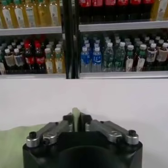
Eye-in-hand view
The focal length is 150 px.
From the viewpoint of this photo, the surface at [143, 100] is 0.263 meters away.
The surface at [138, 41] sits 1.070 meters from the camera.
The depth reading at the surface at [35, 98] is 0.269 meters.
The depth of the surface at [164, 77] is 1.036 meters.
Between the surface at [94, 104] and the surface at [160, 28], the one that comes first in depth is the surface at [94, 104].
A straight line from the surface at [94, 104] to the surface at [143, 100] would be 0.084 meters long.
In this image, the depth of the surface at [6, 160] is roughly 0.203 meters.
